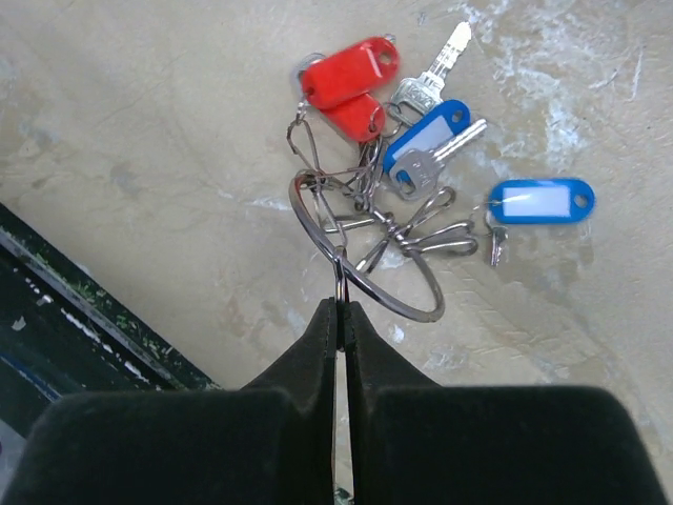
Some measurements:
Question: For my lab report, what is the width of the red tag at pixel <363, 67>?
Answer: 0.8 in.

Question: Give an estimate of the overall length of the red tag at pixel <363, 67>.
Answer: 1.9 in.

Question: What's the as-the-crow-flies distance from the red tag at pixel <363, 67> to the key at pixel <414, 174>?
Answer: 2.3 in.

Question: Find the depth of the red tag at pixel <363, 67>.
Answer: 7.7 in.

Question: please estimate depth for the key at pixel <414, 174>
Answer: 8.4 in.

